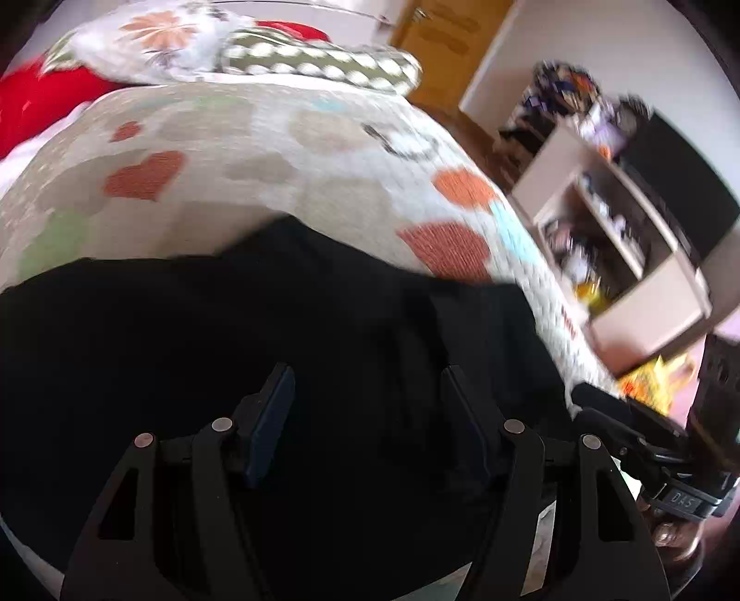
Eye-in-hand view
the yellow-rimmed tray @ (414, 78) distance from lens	not in view
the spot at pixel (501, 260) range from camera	25.5 cm
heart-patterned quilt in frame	yes
